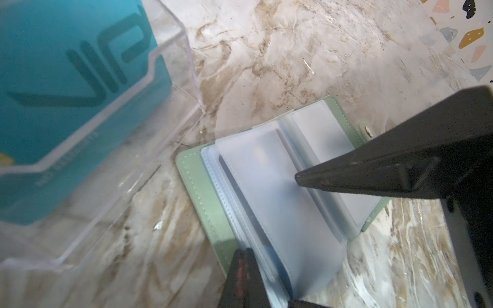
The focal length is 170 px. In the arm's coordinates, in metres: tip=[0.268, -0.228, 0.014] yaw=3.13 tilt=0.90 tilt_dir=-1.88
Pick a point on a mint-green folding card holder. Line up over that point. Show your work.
Mint-green folding card holder: pixel (206, 202)
Going straight down, the gripper lands at: (237, 261)
Error right in the picture ≈ -0.021 m
Error up in the picture ≈ 0.029 m
Picture right, in the arm's axes = (cos(yaw), sin(yaw)) = (cos(3.13), sin(3.13)) = (-1.000, 0.012)
Picture up, in the arm's axes = (-sin(yaw), cos(yaw)) = (-0.012, -1.000)
Move = error right × picture right + error up × picture up = -0.021 × (-1.000, 0.012) + 0.029 × (-0.012, -1.000) = (0.021, -0.029) m
Target = tip + move = (0.268, -0.228) + (0.021, -0.029) = (0.289, -0.257) m
Length of the move = √(0.021² + (-0.029)²) = 0.036 m
Lined up to begin with (within 0.02 m)? 0.036 ≥ 0.02, so no
